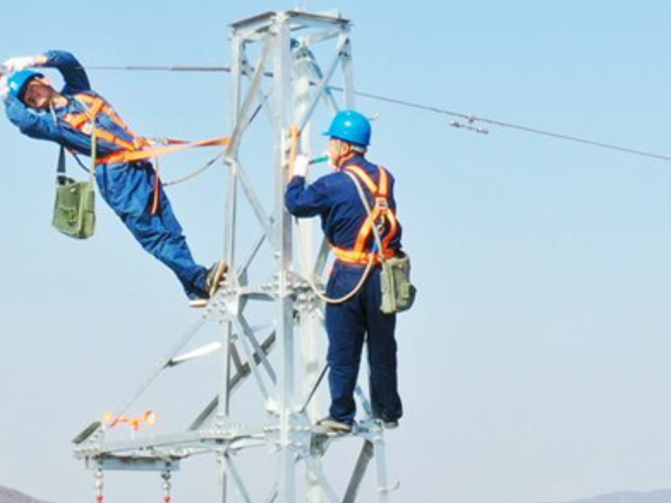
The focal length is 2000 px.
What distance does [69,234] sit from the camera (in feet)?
48.0

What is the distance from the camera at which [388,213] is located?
544 inches

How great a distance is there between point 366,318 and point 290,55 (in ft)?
6.24

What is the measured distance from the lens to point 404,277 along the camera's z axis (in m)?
13.8

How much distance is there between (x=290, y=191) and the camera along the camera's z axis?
44.9ft

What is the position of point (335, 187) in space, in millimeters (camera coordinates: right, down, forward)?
(0, -432, 13661)

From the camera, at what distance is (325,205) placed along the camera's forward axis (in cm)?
1366

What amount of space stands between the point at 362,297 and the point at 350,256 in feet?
1.06

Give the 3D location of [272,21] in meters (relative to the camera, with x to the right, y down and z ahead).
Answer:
(-0.44, -1.58, 13.81)

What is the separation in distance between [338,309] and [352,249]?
48cm

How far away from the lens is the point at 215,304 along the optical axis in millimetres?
14193

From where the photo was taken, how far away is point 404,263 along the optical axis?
1377 centimetres

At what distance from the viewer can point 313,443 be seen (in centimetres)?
1412

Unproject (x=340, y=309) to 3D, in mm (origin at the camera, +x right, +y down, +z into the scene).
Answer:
(36, 407, 13956)

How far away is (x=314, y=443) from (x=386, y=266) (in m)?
1.44

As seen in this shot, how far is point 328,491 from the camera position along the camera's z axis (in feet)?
46.8

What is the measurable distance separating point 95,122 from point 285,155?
1.62 m

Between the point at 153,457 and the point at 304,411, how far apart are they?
1688mm
